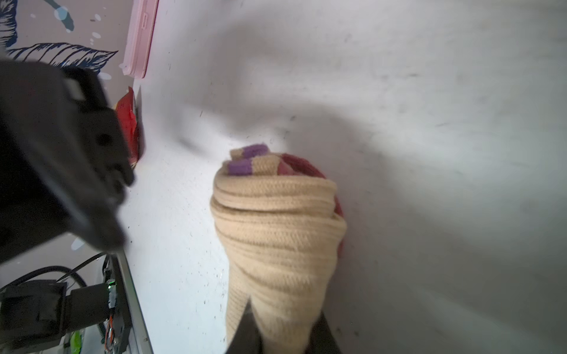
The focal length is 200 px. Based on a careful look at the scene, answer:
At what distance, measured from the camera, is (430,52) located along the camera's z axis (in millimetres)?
74

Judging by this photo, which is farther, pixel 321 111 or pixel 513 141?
pixel 321 111

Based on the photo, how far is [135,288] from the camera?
0.323 meters

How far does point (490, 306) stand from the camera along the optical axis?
0.203 feet

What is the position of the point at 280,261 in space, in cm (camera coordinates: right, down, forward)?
(-0.1, 2.6, 6.2)

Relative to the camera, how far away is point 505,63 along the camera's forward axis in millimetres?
62

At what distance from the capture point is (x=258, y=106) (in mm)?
142

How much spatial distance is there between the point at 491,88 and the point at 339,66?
0.058 metres

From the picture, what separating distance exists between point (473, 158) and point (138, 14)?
0.566 m

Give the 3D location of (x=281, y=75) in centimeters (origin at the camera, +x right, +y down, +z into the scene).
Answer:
(0.0, -5.9, 12.8)

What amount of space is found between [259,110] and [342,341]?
0.133m

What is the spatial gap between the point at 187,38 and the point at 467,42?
0.983 feet

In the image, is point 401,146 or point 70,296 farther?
point 70,296

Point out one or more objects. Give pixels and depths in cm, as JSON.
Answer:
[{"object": "sock", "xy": [276, 229], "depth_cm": 6.4}]

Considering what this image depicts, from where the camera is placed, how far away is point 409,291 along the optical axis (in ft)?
0.251

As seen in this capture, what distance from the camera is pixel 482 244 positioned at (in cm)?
6.3

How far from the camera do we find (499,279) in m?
0.061

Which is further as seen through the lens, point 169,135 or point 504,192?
point 169,135
